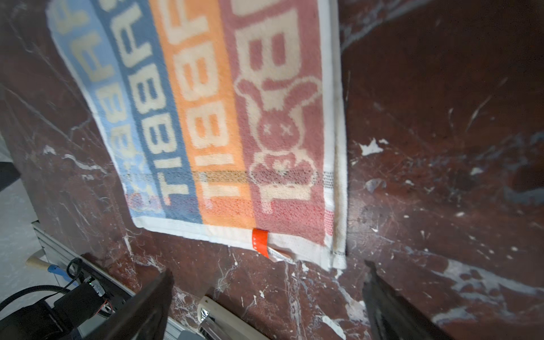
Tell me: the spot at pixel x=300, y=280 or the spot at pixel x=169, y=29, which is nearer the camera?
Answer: the spot at pixel x=169, y=29
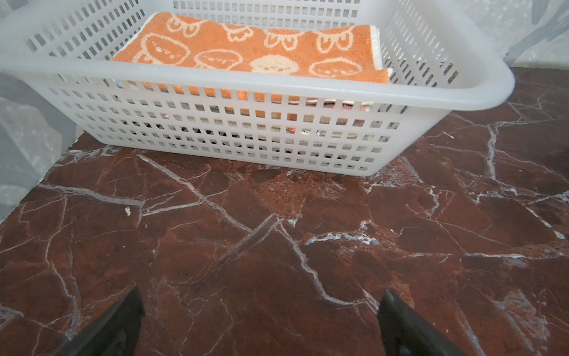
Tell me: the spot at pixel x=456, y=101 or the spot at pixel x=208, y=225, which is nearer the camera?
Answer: the spot at pixel x=456, y=101
